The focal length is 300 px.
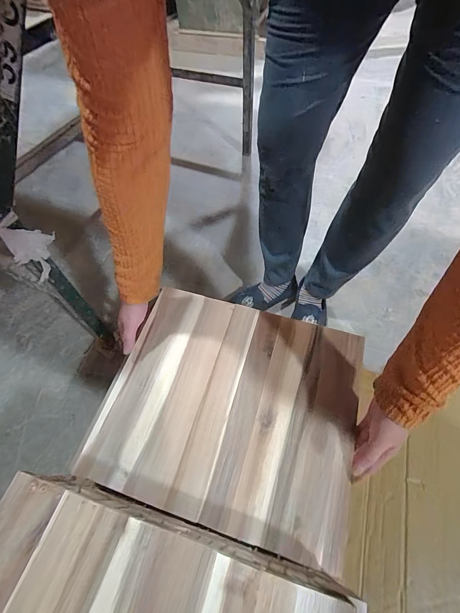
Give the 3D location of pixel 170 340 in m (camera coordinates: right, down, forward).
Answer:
(-0.110, 0.063, 0.547)

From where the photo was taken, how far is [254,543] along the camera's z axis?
1.296 feet

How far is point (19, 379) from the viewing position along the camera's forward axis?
2.497 ft

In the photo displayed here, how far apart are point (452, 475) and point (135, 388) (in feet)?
1.886

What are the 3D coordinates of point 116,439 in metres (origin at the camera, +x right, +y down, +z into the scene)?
(-0.177, 0.208, 0.462)

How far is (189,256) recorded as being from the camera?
0.979 meters

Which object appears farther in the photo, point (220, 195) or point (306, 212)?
point (220, 195)

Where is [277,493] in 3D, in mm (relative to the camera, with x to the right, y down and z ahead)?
(69, 269, 426)

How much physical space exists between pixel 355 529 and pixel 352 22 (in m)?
0.767

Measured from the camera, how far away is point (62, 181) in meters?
1.202

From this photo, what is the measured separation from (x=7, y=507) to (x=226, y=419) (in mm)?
288

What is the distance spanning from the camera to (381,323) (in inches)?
32.07

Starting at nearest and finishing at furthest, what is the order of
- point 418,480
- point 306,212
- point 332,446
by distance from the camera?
1. point 332,446
2. point 418,480
3. point 306,212

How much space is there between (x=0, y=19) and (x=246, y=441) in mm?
626

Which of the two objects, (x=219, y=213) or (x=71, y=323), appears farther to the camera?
(x=219, y=213)

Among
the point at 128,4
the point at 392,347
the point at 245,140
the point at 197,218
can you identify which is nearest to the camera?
the point at 128,4

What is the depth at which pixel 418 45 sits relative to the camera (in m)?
0.389

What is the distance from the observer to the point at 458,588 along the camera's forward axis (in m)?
0.443

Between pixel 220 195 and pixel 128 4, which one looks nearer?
pixel 128 4

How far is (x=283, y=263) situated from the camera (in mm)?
753

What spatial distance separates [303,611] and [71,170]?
147.5 cm

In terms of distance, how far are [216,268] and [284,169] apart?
42.7cm

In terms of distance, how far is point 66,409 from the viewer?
0.715m
